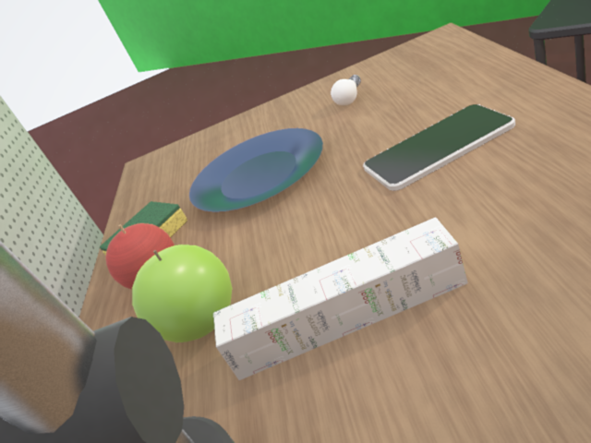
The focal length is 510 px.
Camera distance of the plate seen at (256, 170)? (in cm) Approximately 65.5 cm.
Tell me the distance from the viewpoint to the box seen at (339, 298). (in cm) Approximately 36.5 cm.
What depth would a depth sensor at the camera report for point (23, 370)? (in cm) Approximately 20.4 cm.
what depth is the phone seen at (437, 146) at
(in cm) Approximately 53.4 cm.
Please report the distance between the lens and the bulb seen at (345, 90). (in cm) Approximately 69.8 cm.
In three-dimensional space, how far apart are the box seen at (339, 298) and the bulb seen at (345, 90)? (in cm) Approximately 40.9 cm.
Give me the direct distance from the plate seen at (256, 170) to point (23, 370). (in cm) Approximately 47.1 cm.
